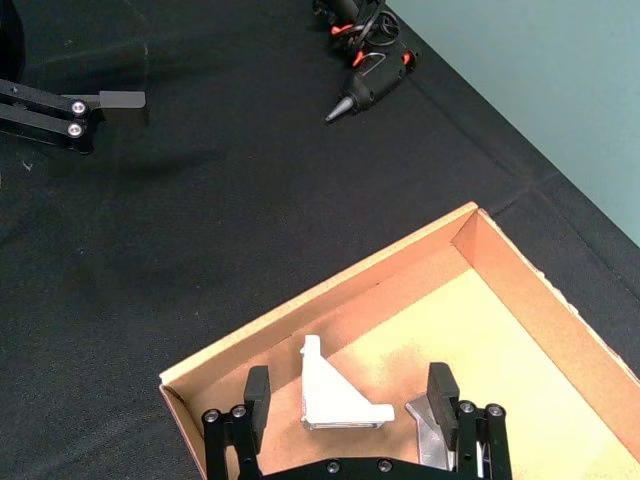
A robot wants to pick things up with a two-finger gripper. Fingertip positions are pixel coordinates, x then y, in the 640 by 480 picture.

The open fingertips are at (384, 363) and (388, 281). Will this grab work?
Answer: No

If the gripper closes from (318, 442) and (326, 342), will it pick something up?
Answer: Yes

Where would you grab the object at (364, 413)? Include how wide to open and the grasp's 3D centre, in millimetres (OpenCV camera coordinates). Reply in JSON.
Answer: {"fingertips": [[331, 456], [335, 352]], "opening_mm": 50, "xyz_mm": [7, 83, 202]}

